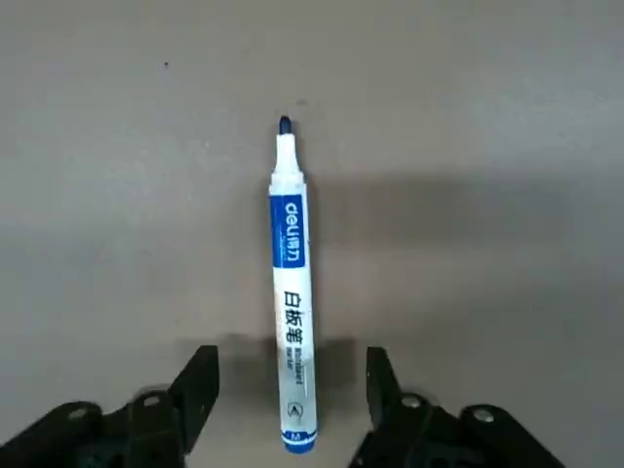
> What's the left/right, up/down, in/out move that gets the jaws onto the marker at pixel column 287, row 189? Report lengths in cm.
The fingertips need to go 0 cm to the left, 7 cm up and 0 cm back.
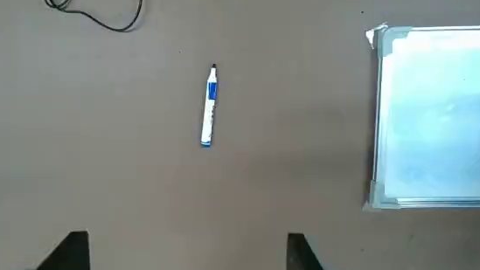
> What's the left/right, up/down, in/out move that gets the jaws onto the marker at pixel column 212, row 81? Report lengths in cm.
The fingertips need to go 1 cm to the right, 7 cm up and 41 cm forward.
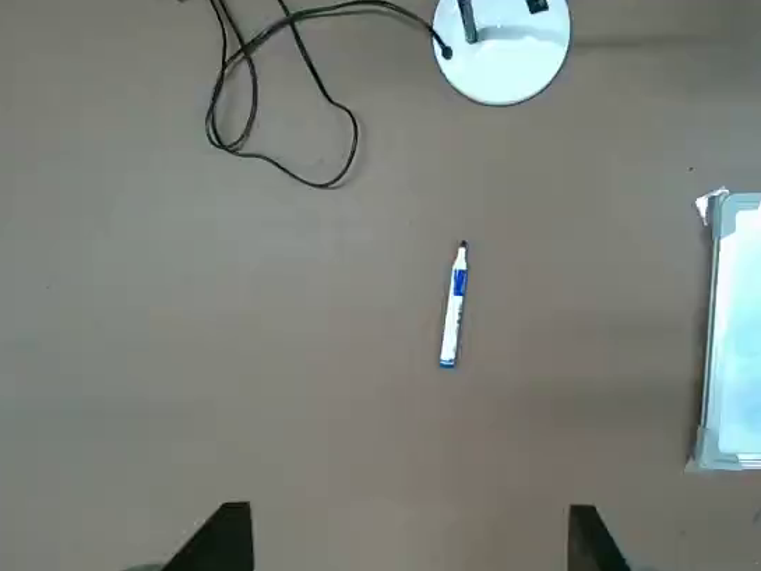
> What's the left/right, up/down, in/out move that gets the jaws onto the marker at pixel column 460, row 267? Report lengths in cm.
The fingertips need to go 2 cm to the right, 7 cm up and 44 cm forward.
